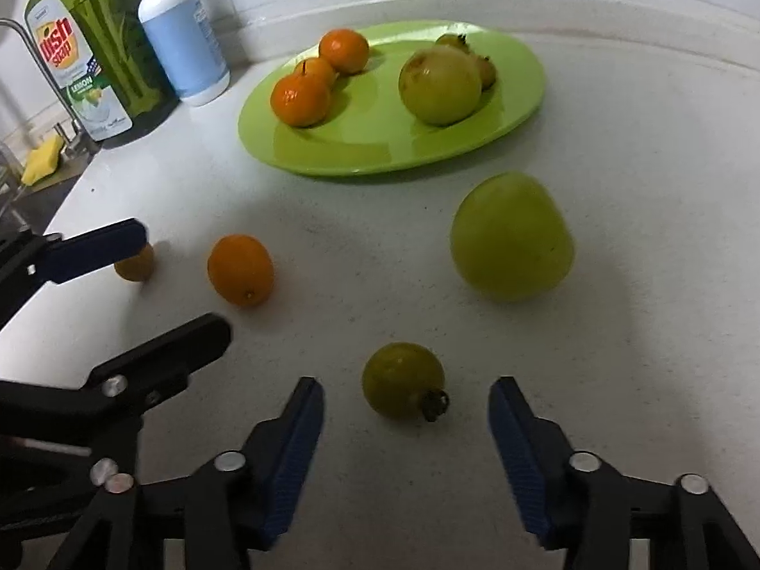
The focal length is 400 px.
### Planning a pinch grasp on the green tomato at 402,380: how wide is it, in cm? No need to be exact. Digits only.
3

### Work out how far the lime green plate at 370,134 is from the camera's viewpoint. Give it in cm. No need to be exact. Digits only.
24

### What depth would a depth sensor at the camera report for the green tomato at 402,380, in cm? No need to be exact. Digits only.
13

